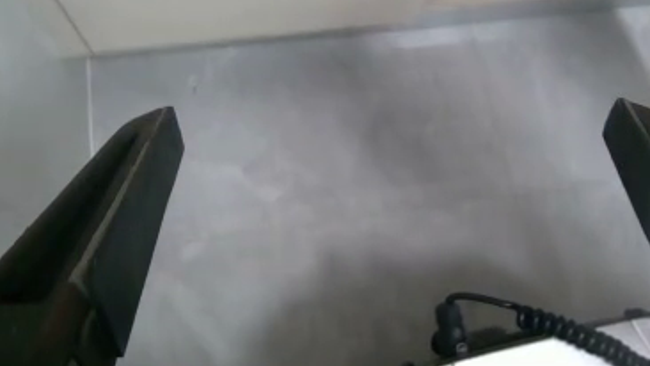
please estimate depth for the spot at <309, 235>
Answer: 75.4 cm.
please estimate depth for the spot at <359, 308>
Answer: 73.5 cm.
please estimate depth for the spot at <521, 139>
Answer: 81.8 cm.
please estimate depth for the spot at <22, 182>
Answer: 52.5 cm.
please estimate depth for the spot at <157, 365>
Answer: 69.7 cm.
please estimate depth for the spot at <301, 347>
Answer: 71.6 cm.
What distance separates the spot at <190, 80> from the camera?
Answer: 79.1 cm.
